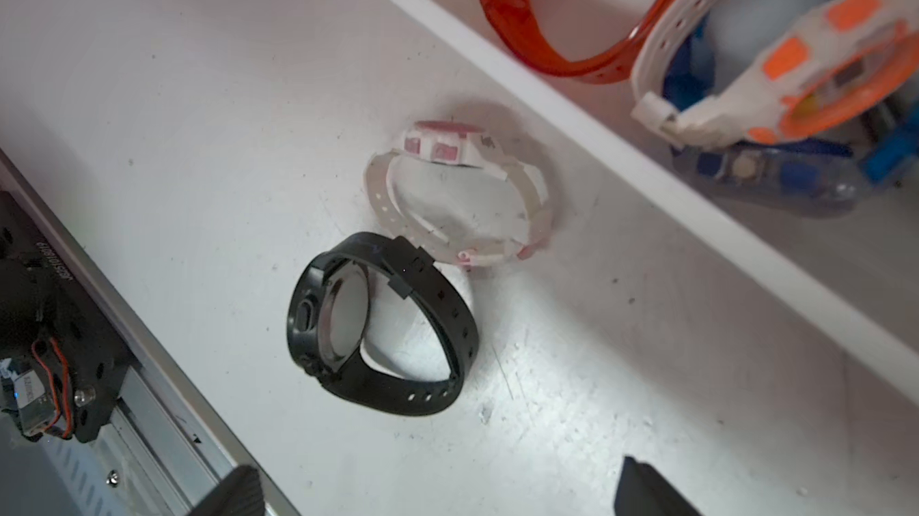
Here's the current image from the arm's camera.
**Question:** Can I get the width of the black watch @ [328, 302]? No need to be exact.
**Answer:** 3 inches

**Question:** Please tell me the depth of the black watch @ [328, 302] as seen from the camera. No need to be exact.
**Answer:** 7 inches

